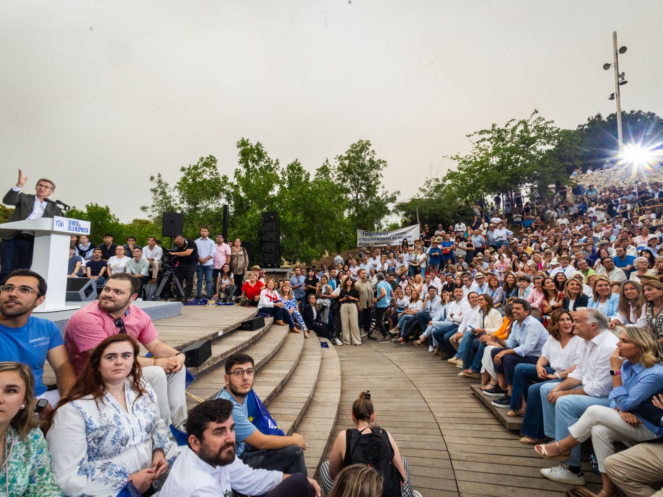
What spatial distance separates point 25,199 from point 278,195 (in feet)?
52.6

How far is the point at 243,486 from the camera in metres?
1.95

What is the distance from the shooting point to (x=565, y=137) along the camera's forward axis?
21.1 metres

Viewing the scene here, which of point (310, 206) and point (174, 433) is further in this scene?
point (310, 206)

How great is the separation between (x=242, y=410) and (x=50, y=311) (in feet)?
9.31

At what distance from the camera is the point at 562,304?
538 centimetres

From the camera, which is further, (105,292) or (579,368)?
(579,368)

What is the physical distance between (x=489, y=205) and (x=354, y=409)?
2429cm

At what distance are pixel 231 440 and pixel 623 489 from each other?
248cm

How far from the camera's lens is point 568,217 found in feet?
55.0

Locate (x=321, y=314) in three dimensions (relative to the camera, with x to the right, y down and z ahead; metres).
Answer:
(-0.24, 1.64, 9.38)

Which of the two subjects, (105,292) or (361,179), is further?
(361,179)

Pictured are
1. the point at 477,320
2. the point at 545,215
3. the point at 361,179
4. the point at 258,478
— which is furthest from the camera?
the point at 361,179

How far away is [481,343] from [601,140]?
44.2 m

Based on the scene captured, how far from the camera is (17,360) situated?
1961 millimetres

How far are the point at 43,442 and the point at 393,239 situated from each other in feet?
51.7

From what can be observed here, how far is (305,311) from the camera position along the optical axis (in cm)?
894

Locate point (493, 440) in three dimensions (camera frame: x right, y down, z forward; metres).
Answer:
(1.57, 1.86, 3.57)

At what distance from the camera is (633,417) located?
97.6 inches

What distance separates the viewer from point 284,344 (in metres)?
6.24

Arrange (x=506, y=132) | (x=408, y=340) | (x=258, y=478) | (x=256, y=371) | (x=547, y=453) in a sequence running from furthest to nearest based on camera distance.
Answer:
1. (x=506, y=132)
2. (x=408, y=340)
3. (x=256, y=371)
4. (x=547, y=453)
5. (x=258, y=478)

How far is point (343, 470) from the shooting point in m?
1.53

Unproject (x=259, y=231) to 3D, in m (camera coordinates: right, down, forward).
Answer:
(-3.47, -0.81, 18.22)
